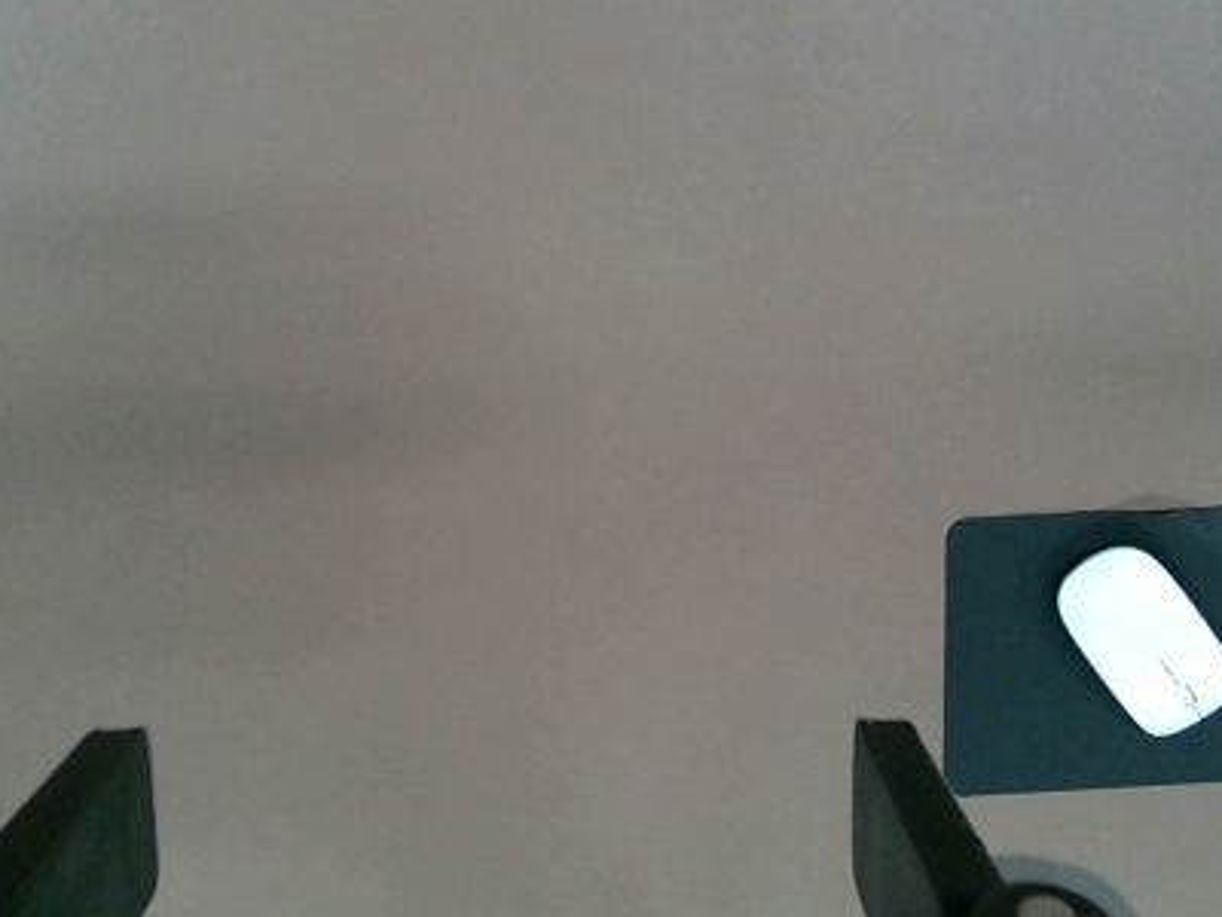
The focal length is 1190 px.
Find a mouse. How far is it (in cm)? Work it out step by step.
Position in the image: (1147, 643)
Endpoints: (1087, 561), (1204, 718)
Size in pixels = √((1204 - 1087)² + (718 - 561)²) = 196 px
Real size ≈ 9.4 cm
Depth = focal length · real size / size in pixels = 1190 · 9.4 / 196 = 57.1 cm
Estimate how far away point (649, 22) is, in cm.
53.2
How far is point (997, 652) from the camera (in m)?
0.608
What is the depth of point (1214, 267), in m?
0.557
